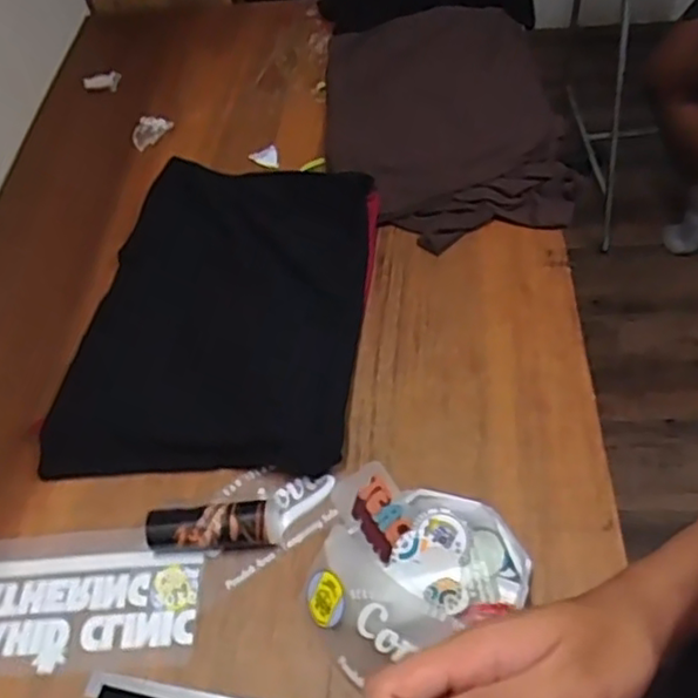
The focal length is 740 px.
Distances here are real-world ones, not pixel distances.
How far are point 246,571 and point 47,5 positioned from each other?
1.16 metres

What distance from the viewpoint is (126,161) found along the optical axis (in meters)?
1.23

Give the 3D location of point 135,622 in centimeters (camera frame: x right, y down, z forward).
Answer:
(-22.1, 28.4, 79.5)

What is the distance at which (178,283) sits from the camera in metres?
1.07

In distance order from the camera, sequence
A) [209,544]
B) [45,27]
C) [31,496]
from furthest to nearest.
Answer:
[45,27], [31,496], [209,544]

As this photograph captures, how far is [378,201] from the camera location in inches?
43.41

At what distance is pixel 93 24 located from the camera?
1.50m

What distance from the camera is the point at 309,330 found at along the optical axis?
1039 mm

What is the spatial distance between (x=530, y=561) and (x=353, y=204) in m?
0.58

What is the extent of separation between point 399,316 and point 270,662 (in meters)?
0.45

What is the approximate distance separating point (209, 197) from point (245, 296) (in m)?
0.17

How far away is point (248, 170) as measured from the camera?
1.20m

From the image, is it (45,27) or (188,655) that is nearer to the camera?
(188,655)

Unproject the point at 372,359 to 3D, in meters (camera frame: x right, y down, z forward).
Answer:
(0.031, 0.013, 0.957)

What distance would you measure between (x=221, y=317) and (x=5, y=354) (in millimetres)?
278

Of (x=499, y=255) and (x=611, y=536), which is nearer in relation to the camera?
(x=611, y=536)

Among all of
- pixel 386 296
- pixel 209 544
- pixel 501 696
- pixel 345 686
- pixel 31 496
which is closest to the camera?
pixel 501 696

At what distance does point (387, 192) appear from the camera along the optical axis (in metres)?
1.11

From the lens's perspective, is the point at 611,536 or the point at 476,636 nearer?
the point at 476,636

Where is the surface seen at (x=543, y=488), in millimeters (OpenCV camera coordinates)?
(220, 157, 828)

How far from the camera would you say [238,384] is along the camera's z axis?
3.404 feet

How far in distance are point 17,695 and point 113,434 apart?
29.0cm

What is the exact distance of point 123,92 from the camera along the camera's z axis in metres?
1.36
